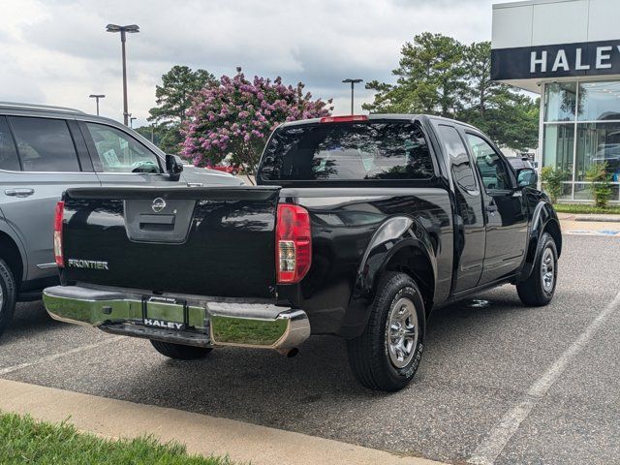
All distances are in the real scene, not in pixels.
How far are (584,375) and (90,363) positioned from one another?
12.1ft

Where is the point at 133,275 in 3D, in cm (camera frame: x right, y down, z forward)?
(-108, 26, 421)

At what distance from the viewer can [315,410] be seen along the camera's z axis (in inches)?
170

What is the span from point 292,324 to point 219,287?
498mm

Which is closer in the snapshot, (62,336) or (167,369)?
(167,369)

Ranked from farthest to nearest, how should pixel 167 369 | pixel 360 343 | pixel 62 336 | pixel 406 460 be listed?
1. pixel 62 336
2. pixel 167 369
3. pixel 360 343
4. pixel 406 460

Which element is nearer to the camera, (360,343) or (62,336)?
(360,343)

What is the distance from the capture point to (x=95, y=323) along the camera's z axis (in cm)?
422

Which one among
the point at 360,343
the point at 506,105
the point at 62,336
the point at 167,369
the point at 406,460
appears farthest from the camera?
the point at 506,105

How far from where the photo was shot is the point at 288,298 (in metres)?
3.78

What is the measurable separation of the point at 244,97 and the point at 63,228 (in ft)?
56.3

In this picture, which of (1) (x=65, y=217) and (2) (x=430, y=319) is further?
(2) (x=430, y=319)

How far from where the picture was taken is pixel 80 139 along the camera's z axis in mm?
6789

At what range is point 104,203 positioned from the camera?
4.31 metres

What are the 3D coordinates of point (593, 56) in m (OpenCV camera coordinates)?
(8.38, -5.20, 20.34)

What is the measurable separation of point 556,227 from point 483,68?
5343cm

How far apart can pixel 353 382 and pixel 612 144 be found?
19145 millimetres

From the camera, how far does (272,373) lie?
507 centimetres

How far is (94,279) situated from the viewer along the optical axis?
441 centimetres

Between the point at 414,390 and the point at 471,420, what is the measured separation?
24.3 inches

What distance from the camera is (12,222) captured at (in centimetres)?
593

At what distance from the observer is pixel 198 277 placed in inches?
156

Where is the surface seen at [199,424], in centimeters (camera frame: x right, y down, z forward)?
(-65, 113, 403)
